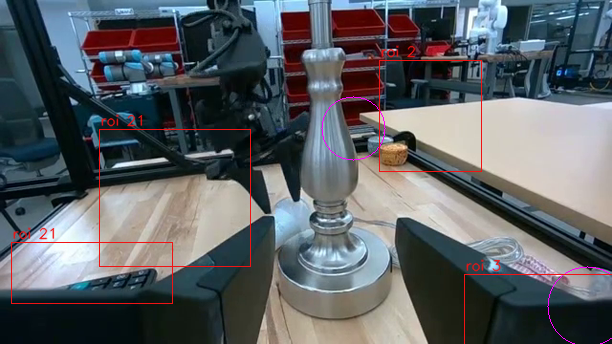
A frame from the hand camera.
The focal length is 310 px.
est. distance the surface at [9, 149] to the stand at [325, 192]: 135 inches
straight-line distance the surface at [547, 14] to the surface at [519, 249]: 257 inches
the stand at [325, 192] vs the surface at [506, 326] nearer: the surface at [506, 326]
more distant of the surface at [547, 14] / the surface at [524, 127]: the surface at [547, 14]
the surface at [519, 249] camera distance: 14 inches
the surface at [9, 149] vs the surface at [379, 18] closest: the surface at [9, 149]
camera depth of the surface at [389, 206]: 20 inches
